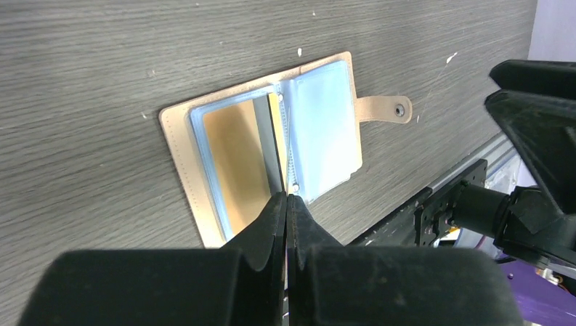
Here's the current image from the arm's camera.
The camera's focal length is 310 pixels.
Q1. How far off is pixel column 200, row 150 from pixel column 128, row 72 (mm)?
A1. Estimated: 54mm.

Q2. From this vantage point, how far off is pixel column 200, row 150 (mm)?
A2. That's 183mm.

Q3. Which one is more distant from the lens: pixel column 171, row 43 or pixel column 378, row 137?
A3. Pixel column 378, row 137 is farther.

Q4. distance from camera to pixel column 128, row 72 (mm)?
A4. 158mm from the camera.

